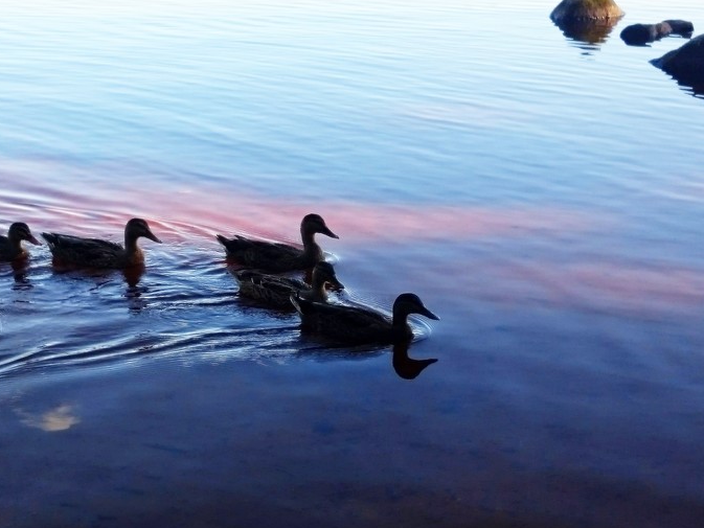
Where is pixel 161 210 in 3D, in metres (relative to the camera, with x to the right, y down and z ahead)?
(-2.33, -0.65, 14.74)

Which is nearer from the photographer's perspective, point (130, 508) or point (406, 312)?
point (130, 508)

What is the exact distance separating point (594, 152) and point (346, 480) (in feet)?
36.1

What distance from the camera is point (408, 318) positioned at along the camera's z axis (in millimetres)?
11317

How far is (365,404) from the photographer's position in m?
9.41

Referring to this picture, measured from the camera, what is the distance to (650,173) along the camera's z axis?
1698 cm

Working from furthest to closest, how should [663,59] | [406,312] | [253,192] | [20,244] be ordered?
[663,59] > [253,192] > [20,244] > [406,312]

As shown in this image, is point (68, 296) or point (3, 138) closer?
point (68, 296)

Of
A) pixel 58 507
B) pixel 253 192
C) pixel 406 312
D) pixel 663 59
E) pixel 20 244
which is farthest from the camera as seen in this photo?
pixel 663 59

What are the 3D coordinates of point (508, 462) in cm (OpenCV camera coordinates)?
(110, 139, 851)

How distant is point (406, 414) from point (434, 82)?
48.4ft

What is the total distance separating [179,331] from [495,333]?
9.26 feet

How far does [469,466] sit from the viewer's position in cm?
843

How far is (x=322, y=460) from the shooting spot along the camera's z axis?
843cm

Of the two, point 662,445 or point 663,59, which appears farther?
point 663,59

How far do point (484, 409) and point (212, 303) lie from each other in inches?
130

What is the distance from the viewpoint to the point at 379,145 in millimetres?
18179

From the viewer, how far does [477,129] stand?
63.8ft

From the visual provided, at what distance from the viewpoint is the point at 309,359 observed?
33.9 ft

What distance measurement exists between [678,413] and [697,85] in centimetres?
1669

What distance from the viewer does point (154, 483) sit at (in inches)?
315

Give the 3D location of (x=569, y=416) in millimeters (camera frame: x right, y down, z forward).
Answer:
(1651, 1159, 9238)

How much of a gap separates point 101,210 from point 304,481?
24.6ft
